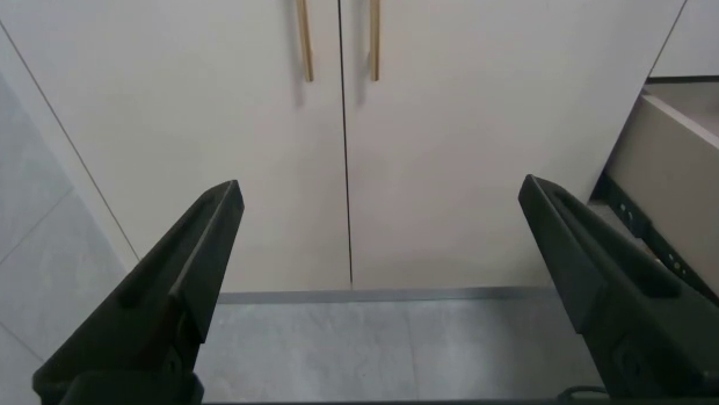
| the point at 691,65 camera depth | 0.504 metres |
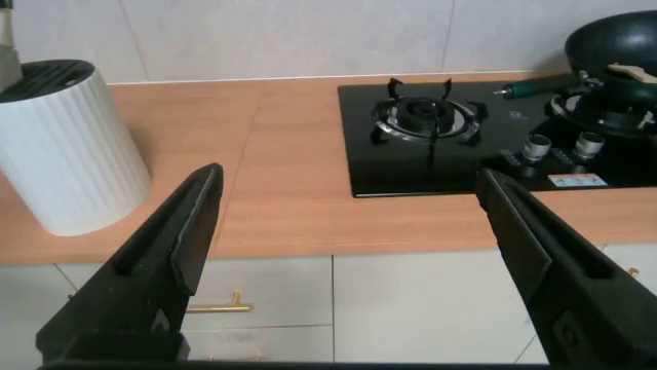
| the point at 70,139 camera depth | 0.394 metres |
